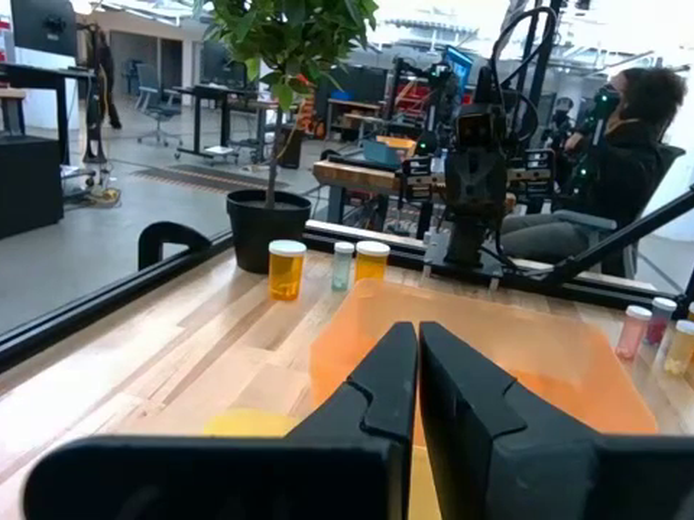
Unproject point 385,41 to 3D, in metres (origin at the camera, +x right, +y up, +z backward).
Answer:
(0.371, 2.091, -4.454)

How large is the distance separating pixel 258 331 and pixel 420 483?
0.887 ft

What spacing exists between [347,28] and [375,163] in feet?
4.824

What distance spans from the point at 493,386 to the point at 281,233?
609mm

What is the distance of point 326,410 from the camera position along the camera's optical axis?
0.066m

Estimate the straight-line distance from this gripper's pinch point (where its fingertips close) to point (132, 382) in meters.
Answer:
0.378

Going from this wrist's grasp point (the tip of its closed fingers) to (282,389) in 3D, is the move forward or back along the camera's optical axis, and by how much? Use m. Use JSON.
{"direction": "forward", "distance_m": 0.320}

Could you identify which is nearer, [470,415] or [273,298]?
[470,415]

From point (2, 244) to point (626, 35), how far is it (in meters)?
5.049

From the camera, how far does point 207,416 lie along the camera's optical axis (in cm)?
38.2

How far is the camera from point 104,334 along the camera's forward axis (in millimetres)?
484

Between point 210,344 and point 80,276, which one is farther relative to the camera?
point 80,276

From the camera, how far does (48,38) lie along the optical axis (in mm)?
3770

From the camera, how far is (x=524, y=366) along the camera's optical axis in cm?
49.7

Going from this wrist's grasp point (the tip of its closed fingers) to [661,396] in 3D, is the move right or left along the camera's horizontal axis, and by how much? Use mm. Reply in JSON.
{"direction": "right", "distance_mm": 323}

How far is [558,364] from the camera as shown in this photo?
0.490 meters

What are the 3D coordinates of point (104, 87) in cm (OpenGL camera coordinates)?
(-211.8, 151.8, -425.3)

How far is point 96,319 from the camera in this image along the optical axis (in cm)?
50.6

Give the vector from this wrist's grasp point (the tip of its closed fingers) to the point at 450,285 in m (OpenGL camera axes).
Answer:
(0.146, -0.020, -0.623)

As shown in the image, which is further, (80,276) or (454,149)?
(80,276)

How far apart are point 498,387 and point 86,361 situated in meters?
0.454

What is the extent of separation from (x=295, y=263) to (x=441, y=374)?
53.1cm

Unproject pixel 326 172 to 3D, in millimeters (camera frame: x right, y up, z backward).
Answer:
(-81, 354, -1913)

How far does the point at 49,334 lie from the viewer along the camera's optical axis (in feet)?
1.493

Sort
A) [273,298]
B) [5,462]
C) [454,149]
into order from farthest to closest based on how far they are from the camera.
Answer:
[454,149]
[273,298]
[5,462]

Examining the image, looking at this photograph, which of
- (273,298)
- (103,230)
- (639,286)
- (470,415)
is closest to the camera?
(470,415)

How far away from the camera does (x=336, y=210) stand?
78.13 inches
